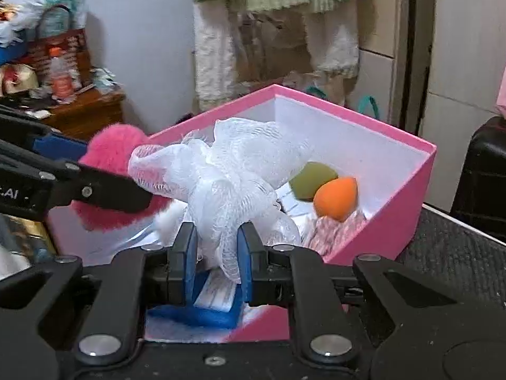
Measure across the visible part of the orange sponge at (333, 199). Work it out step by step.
Real size ≈ 4.5 cm
Opposite edges: (313, 199), (357, 199)
Apparent size = 357 - 313 = 44 px
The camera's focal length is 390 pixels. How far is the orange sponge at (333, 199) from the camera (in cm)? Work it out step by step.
Distance = focal length × real size / apparent size = 390 × 4.5 / 44 = 39.9 cm
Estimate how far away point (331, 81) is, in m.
1.221
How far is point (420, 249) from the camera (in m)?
0.347
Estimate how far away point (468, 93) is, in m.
0.912
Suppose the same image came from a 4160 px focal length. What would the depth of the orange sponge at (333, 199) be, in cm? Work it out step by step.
Distance = focal length × real size / apparent size = 4160 × 4.5 / 44 = 425.5 cm
